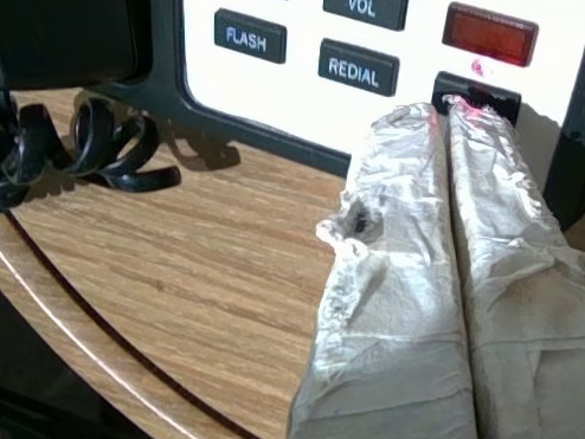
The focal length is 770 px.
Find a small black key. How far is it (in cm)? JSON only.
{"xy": [476, 97], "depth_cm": 11.9}
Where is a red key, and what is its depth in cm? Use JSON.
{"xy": [490, 33], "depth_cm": 11.3}
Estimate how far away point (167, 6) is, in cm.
13.6
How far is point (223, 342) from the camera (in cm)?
20.8
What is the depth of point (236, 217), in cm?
18.9
